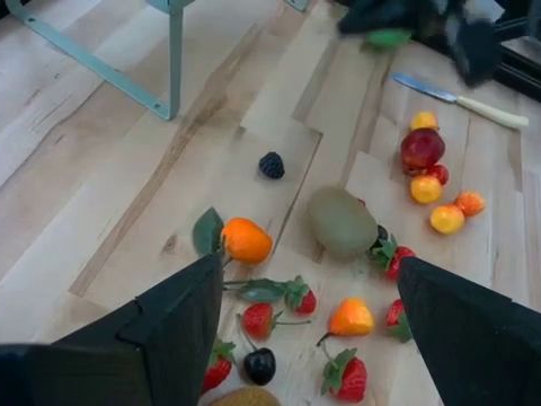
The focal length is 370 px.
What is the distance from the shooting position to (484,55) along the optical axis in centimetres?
26.0

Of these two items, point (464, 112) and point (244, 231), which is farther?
point (464, 112)

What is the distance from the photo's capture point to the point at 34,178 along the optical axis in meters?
0.309

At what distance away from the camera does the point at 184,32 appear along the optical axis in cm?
44.8

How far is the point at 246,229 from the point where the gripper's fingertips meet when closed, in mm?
185

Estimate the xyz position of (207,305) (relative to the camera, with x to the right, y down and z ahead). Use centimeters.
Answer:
(-1.5, 2.5, 9.1)

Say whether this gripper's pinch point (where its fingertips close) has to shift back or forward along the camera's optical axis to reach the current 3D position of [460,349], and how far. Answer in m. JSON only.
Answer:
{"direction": "back", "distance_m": 0.033}

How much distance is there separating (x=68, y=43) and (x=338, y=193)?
0.326 m

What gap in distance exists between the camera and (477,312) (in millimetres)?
70

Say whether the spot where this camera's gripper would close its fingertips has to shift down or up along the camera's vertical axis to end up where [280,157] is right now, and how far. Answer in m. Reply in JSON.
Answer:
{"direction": "up", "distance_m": 0.065}

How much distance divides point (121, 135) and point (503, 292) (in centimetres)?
41.4

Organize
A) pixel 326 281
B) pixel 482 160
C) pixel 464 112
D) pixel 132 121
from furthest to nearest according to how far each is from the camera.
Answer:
1. pixel 464 112
2. pixel 482 160
3. pixel 132 121
4. pixel 326 281

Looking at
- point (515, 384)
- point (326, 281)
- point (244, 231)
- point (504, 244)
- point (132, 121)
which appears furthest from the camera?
point (504, 244)

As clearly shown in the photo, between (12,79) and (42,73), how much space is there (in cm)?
2.6

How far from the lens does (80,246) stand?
0.953 feet

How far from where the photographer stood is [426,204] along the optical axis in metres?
0.402

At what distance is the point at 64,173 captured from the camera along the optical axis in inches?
12.52

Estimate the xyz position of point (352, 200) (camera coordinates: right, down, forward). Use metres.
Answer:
(0.075, -0.003, 0.335)

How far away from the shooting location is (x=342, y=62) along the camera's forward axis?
49.7 cm

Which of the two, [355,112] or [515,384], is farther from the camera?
[355,112]

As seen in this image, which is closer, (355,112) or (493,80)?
(355,112)

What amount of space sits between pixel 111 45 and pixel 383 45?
375 mm

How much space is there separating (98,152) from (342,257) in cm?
24.4

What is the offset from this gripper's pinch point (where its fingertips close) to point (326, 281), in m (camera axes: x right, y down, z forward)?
(0.037, 0.050, 0.216)

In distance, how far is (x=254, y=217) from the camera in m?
0.341

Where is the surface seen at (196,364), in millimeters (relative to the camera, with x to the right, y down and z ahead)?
(-17, 37, 84)

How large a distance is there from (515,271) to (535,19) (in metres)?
0.359
